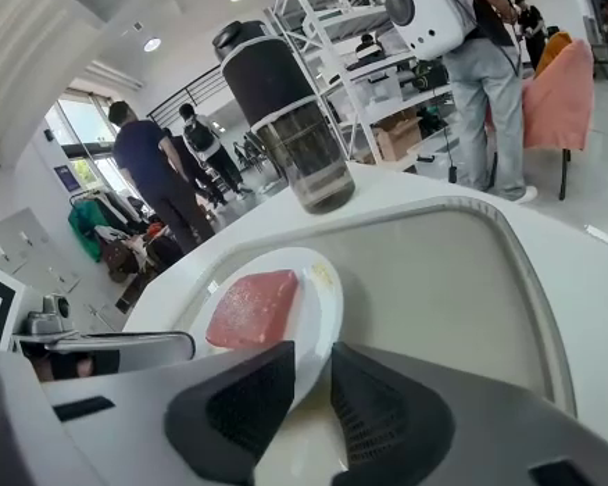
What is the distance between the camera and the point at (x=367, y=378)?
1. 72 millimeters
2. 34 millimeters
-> 1
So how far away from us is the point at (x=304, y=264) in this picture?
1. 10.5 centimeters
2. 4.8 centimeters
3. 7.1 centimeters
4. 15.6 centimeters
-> 4
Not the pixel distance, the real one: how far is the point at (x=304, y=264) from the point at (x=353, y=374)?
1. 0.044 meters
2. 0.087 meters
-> 2
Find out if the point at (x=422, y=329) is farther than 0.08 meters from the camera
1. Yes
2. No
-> 1
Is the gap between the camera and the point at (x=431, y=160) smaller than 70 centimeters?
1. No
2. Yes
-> 1
